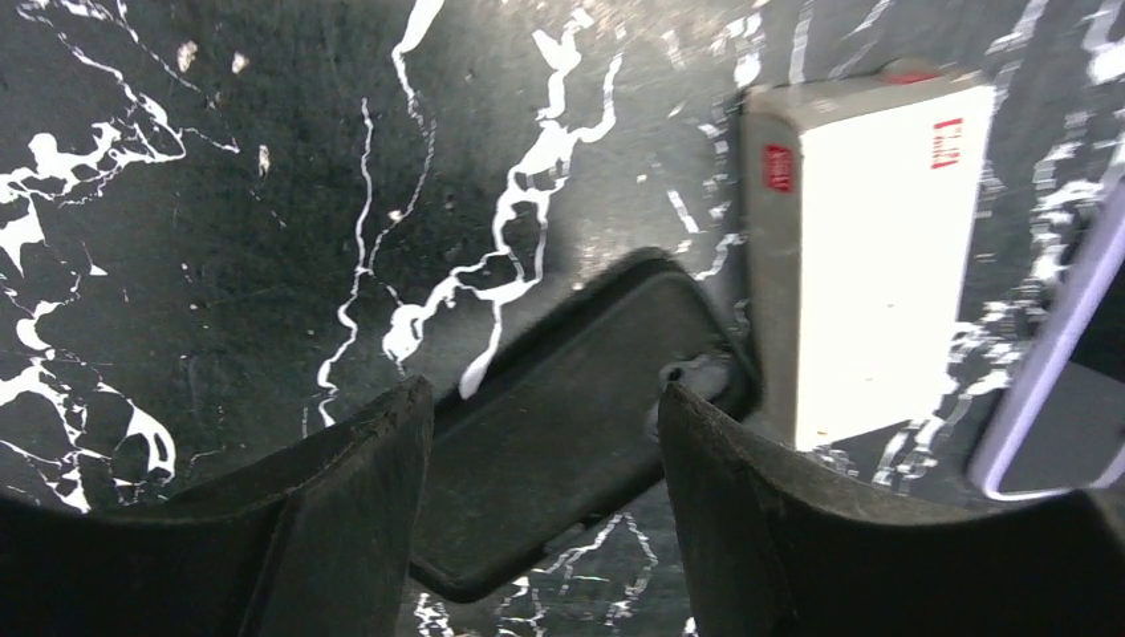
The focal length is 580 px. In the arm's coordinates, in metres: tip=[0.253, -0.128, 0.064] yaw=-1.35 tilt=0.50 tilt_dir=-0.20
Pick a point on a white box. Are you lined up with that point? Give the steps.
White box: at (861, 145)
Where the gripper would land: (515, 322)
Offset right in the image ≈ 0.087 m
Offset up in the image ≈ 0.059 m
Image right, in the arm's axes = (cos(yaw), sin(yaw)) = (cos(-1.35), sin(-1.35)) = (0.219, -0.976)
Image up, in the arm's axes = (-sin(yaw), cos(yaw)) = (0.976, 0.219)
Move = offset right * image right + offset up * image up = 0.087 * (0.219, -0.976) + 0.059 * (0.976, 0.219) = (0.077, -0.072) m
Target = tip + move = (0.253, -0.128) + (0.077, -0.072) = (0.330, -0.200) m
Length of the move = sqrt(0.077^2 + (-0.072)^2) = 0.105 m
Lined up (within 0.02 m)? 0.105 >= 0.02, so no
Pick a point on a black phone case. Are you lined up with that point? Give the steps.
Black phone case: at (544, 458)
Where the gripper would land: (515, 322)
Offset right in the image ≈ 0.009 m
Offset up in the image ≈ -0.058 m
Image right, in the arm's axes = (cos(yaw), sin(yaw)) = (cos(-1.35), sin(-1.35)) = (0.219, -0.976)
Image up, in the arm's axes = (-sin(yaw), cos(yaw)) = (0.976, 0.219)
Move = offset right * image right + offset up * image up = 0.009 * (0.219, -0.976) + (-0.058) * (0.976, 0.219) = (-0.055, -0.021) m
Target = tip + move = (0.253, -0.128) + (-0.055, -0.021) = (0.198, -0.149) m
Length of the move = sqrt((-0.055)^2 + (-0.021)^2) = 0.059 m
Lined up (within 0.02 m)? 0.059 >= 0.02, so no
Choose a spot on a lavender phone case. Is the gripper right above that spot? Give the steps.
Lavender phone case: at (1036, 370)
Where the gripper would land: (515, 322)
Offset right in the image ≈ 0.218 m
Offset up in the image ≈ -0.038 m
Image right, in the arm's axes = (cos(yaw), sin(yaw)) = (cos(-1.35), sin(-1.35)) = (0.219, -0.976)
Image up, in the arm's axes = (-sin(yaw), cos(yaw)) = (0.976, 0.219)
Move = offset right * image right + offset up * image up = 0.218 * (0.219, -0.976) + (-0.038) * (0.976, 0.219) = (0.011, -0.221) m
Target = tip + move = (0.253, -0.128) + (0.011, -0.221) = (0.264, -0.349) m
Length of the move = sqrt(0.011^2 + (-0.221)^2) = 0.221 m
Lined up (within 0.02 m)? 0.221 >= 0.02, so no
